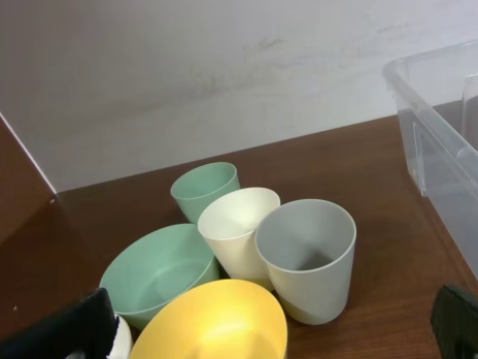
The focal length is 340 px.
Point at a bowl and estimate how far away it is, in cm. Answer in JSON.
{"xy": [217, 330], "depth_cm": 29.0}
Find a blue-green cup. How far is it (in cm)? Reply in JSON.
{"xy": [210, 181], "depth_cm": 41.0}
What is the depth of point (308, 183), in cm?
47.5
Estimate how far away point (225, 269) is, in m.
0.30
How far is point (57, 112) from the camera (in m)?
0.62
